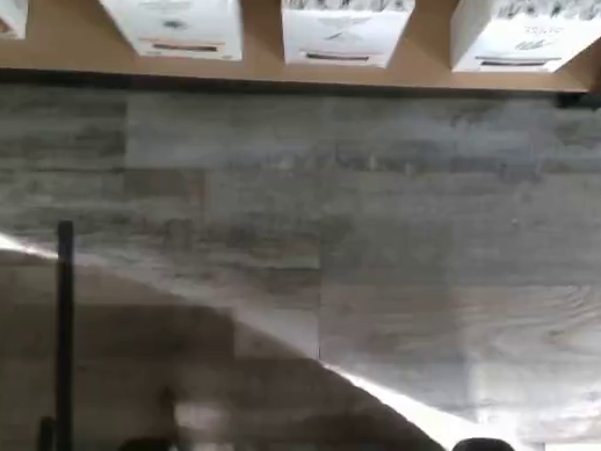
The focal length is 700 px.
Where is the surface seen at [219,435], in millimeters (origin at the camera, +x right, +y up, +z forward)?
(-99, -258, 860)

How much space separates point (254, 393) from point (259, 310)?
0.338 feet

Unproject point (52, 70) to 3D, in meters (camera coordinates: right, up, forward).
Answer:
(-0.290, 0.182, 0.835)

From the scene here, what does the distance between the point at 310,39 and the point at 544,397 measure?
0.521 metres

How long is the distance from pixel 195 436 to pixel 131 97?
0.428m

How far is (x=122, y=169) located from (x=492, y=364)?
0.523 metres

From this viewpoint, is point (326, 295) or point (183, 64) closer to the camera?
point (183, 64)

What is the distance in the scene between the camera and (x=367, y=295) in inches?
34.44

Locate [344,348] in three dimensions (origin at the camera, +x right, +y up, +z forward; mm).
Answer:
(54, -154, 869)

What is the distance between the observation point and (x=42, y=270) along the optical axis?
0.874 meters

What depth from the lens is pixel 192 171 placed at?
885mm

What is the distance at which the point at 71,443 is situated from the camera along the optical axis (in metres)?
0.860

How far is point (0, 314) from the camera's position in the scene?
2.856 feet

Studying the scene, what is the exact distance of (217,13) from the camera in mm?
678

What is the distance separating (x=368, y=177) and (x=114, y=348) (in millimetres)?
381

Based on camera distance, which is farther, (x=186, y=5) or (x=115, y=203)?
(x=115, y=203)

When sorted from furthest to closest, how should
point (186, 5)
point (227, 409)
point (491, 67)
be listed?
1. point (227, 409)
2. point (491, 67)
3. point (186, 5)

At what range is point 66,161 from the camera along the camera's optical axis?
883mm

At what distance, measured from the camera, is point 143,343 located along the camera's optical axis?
869 mm

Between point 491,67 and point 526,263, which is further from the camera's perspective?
point 526,263

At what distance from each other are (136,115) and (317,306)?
33.1 centimetres

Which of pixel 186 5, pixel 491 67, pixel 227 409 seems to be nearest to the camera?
pixel 186 5

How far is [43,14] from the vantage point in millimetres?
820
